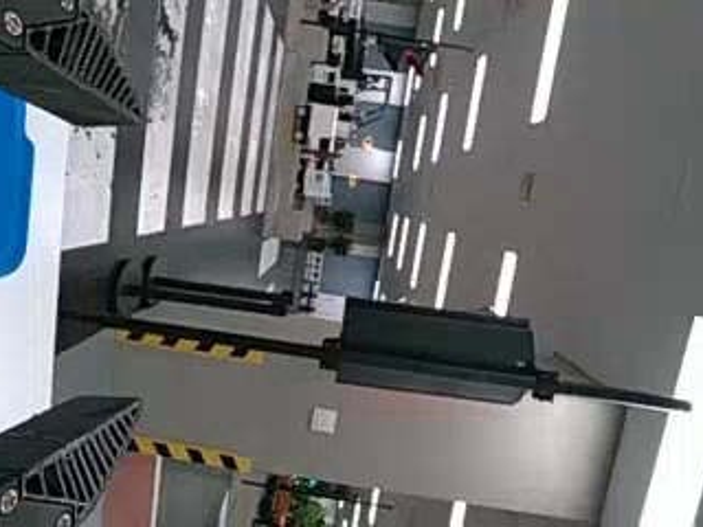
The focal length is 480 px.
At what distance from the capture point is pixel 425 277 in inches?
305.74

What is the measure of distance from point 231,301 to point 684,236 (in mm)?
2218

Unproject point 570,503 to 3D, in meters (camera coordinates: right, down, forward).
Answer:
(1.147, 1.271, 2.582)

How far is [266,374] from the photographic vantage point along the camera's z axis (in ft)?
8.12

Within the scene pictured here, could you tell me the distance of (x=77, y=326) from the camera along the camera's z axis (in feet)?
6.66

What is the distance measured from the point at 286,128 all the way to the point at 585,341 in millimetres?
5248

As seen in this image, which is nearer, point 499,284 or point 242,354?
point 242,354

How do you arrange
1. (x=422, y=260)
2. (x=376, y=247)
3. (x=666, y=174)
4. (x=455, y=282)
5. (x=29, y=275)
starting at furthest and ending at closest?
(x=376, y=247) > (x=422, y=260) > (x=455, y=282) > (x=666, y=174) > (x=29, y=275)

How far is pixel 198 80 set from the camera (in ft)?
10.18

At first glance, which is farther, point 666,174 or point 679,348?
point 666,174

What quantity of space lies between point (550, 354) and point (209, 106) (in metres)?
3.02

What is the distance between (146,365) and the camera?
2455mm

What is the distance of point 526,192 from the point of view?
4.38 metres

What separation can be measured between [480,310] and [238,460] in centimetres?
326.3

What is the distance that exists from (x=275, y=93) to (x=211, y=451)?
15.544ft

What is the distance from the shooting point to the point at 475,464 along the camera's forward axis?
8.358 ft

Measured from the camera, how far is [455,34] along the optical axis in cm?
854.2

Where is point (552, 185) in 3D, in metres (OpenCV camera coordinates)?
(1.580, -0.619, 3.869)

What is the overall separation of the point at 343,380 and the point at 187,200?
6.598ft

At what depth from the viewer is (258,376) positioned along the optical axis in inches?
97.47

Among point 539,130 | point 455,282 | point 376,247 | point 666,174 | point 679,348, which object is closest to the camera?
point 679,348

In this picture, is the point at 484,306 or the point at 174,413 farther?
the point at 484,306

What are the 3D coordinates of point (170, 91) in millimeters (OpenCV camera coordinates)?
(-1046, -997, 2659)
